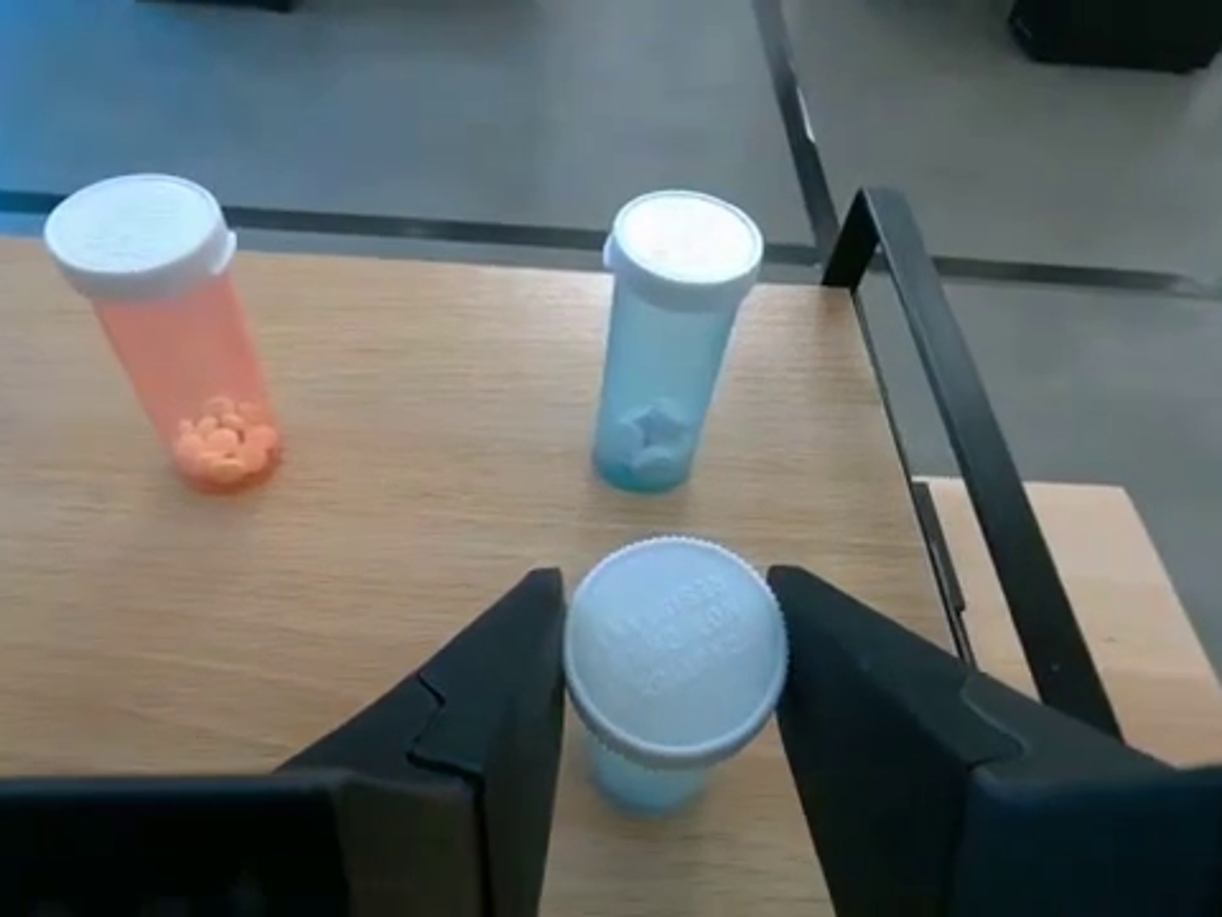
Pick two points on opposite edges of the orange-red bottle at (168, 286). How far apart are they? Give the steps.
Physical size ≈ 6.4 cm
Edges: (105, 180), (273, 465)
Size in pixels = √((273 − 105)² + (465 − 180)²) = 331 px
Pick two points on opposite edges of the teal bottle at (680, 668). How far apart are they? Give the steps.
Physical size ≈ 2.8 cm
Edges: (642, 540), (710, 770)
Size in pixels = √((710 − 642)² + (770 − 540)²) = 240 px
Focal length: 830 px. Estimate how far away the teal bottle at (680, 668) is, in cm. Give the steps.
Depth = focal length × physical size / size in pixels = 830 × 2.8 / 240 = 9.7 cm
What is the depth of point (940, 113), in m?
2.38
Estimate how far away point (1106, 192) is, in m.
2.20
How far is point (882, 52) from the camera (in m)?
2.58
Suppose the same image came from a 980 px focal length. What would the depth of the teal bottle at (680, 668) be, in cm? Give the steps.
Depth = focal length × physical size / size in pixels = 980 × 2.8 / 240 = 11.4 cm
